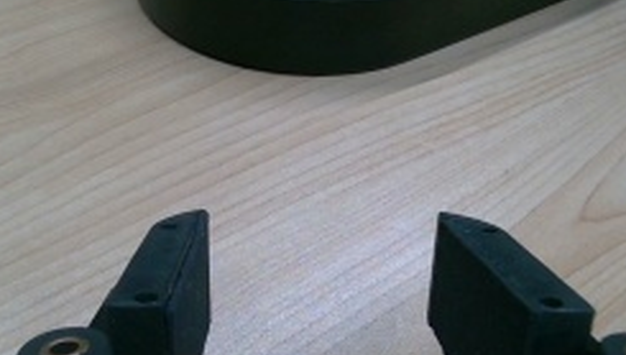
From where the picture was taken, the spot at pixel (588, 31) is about 265 mm away.
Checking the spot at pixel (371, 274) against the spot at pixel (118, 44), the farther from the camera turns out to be the spot at pixel (118, 44).
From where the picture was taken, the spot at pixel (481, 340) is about 83 mm away.
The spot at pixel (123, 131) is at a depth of 185 mm.
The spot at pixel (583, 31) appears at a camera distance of 264 mm.
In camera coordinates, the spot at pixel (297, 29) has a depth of 204 mm.
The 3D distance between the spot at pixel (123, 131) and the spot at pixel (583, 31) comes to 207 mm.
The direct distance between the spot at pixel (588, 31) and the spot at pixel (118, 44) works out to 206 mm.
